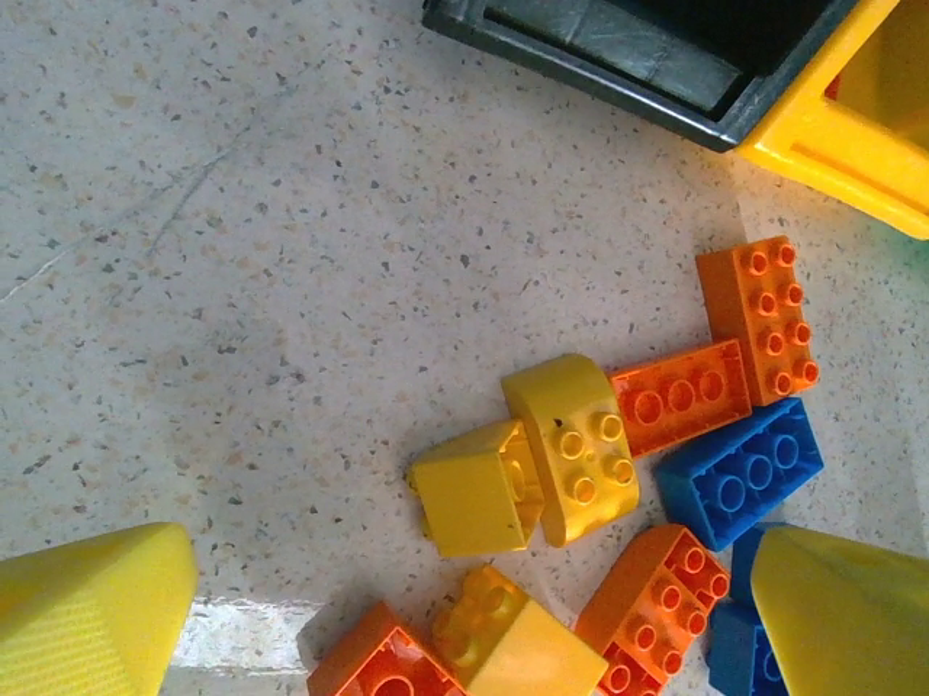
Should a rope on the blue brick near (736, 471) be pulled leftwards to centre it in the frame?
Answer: yes
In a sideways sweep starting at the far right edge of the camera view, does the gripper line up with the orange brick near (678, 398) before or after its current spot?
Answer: before
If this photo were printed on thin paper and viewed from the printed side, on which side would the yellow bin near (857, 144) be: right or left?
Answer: right
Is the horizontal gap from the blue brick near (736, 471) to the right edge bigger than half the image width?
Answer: no
